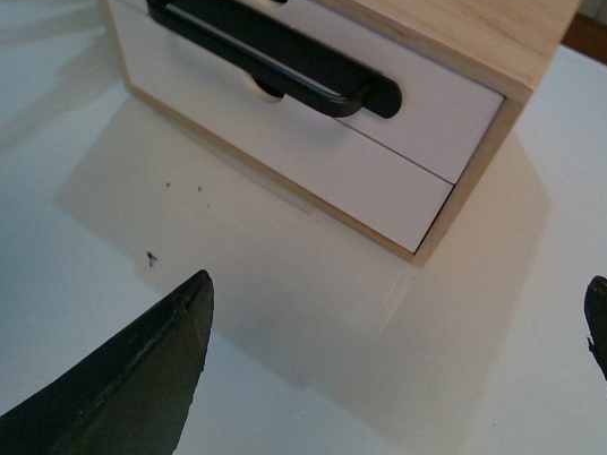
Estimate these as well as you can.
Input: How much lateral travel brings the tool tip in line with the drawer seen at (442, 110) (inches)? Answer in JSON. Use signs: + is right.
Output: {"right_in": 1.5}
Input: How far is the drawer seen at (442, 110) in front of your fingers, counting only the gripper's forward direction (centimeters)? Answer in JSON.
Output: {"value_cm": 17.9}
